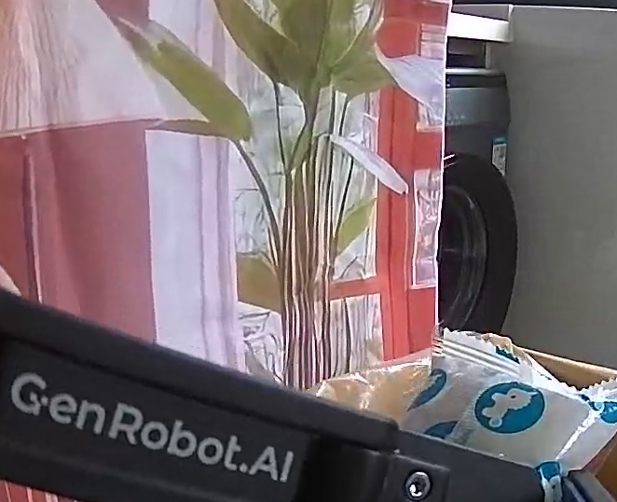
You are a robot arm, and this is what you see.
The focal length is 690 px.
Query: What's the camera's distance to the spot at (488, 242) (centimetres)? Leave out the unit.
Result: 135.9
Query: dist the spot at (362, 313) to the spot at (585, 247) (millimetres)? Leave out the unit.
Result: 827
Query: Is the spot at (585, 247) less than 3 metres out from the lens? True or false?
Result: True
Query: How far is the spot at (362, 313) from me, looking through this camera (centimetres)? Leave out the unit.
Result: 78.6
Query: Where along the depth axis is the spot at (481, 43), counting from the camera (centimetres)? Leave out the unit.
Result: 138.5
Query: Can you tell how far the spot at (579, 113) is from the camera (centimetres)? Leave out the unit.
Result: 136.3
